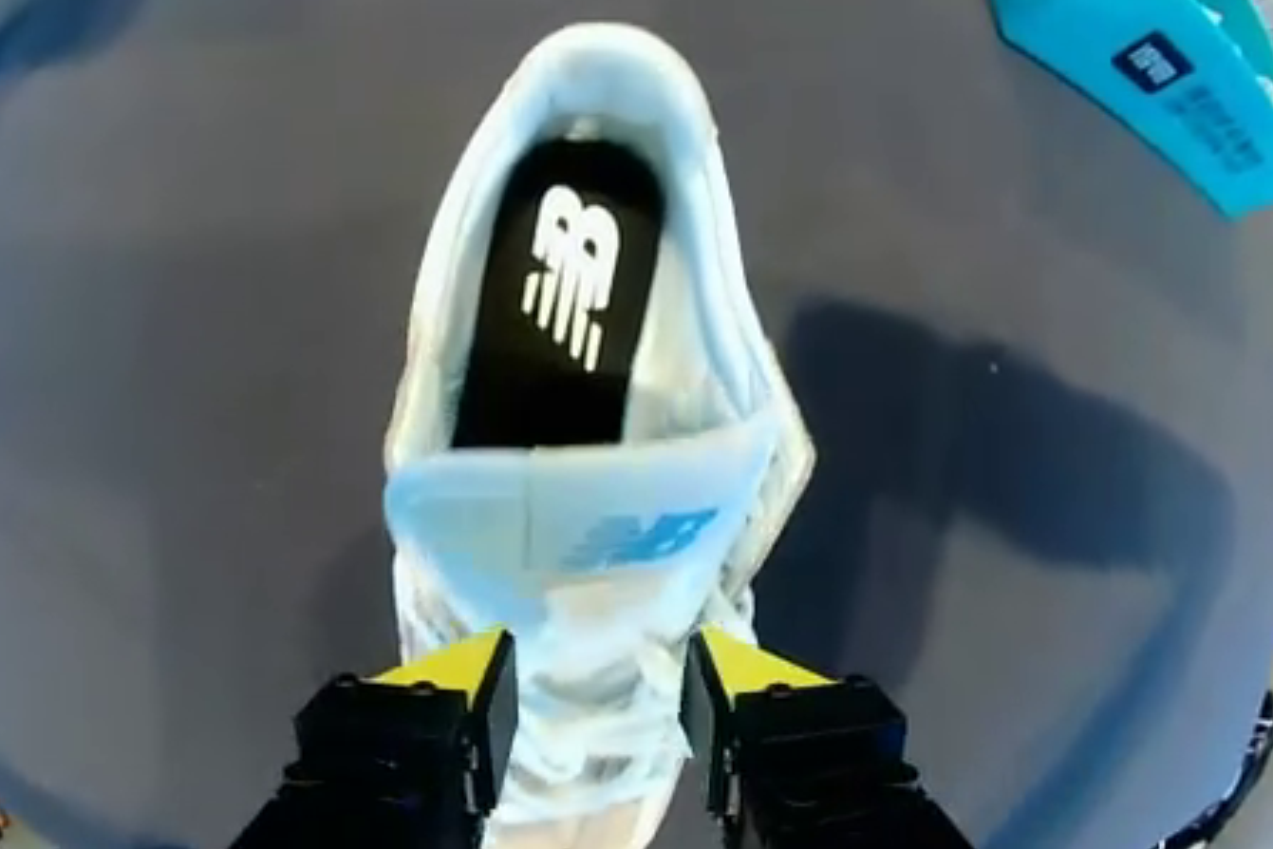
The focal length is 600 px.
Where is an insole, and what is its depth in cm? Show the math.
Position in the image: (573, 252)
Opposite edges: (482, 284), (641, 315)
Span in pixels = √((641 - 482)² + (315 - 284)²) = 162 px
Physical span ≈ 4.6 cm
Distance = focal length × physical span / span in pixels = 600 × 4.6 / 162 = 17.0 cm
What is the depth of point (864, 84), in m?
0.266
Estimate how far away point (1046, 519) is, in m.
0.266
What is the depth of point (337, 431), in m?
0.225
